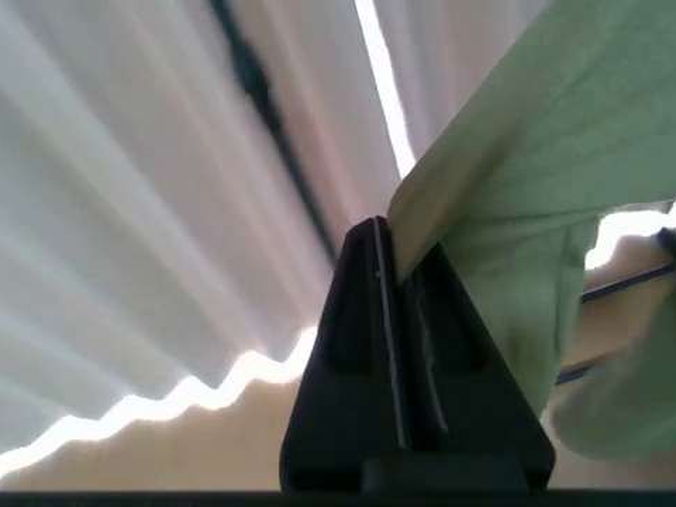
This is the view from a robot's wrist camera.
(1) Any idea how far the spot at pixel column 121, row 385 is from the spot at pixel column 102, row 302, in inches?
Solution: approx. 13.4 in
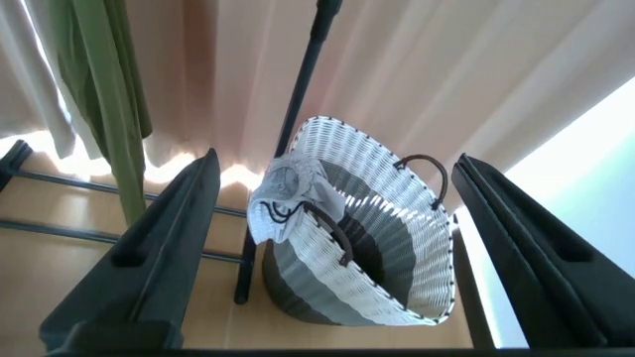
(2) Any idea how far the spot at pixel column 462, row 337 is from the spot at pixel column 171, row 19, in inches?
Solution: approx. 51.7 in
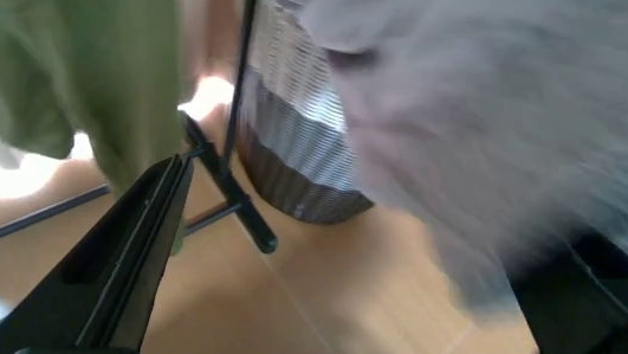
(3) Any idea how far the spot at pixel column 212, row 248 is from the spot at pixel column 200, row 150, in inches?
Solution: approx. 8.9 in
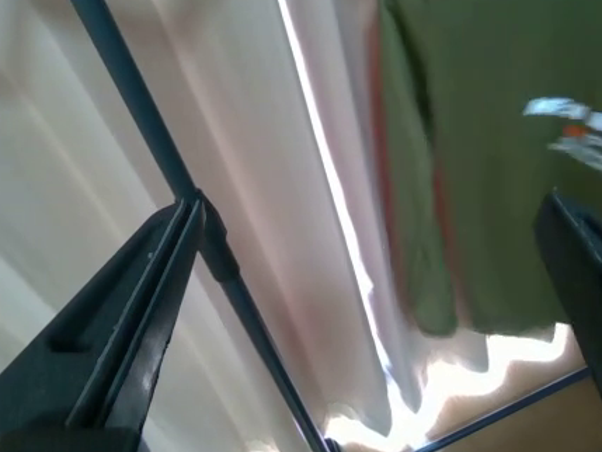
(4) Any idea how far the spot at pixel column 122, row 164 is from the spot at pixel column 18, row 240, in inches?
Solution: approx. 5.8 in
